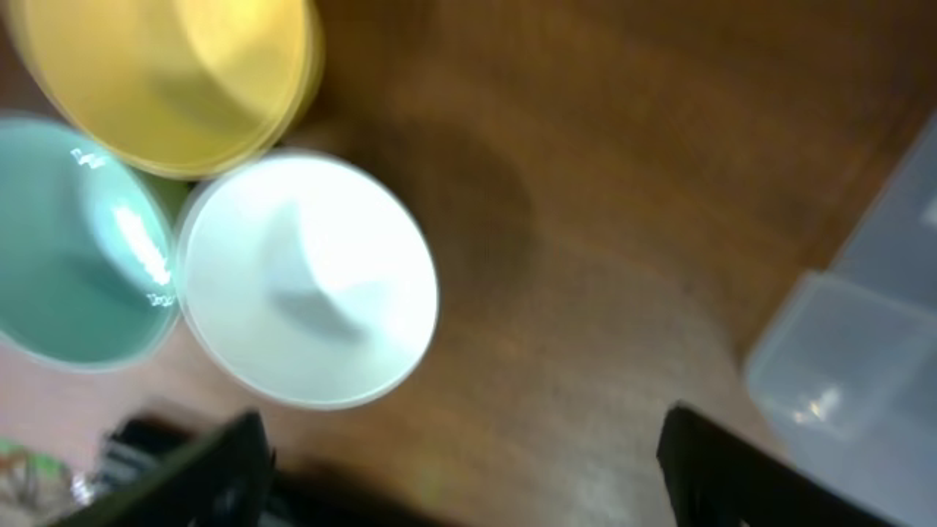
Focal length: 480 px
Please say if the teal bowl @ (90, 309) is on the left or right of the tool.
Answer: left
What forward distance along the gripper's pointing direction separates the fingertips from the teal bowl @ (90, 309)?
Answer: 15.6 centimetres
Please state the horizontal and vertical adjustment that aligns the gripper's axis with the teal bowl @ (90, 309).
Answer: left: 21.4 centimetres; down: 6.7 centimetres
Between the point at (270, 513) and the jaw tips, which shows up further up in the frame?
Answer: the jaw tips
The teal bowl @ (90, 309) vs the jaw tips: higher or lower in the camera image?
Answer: higher
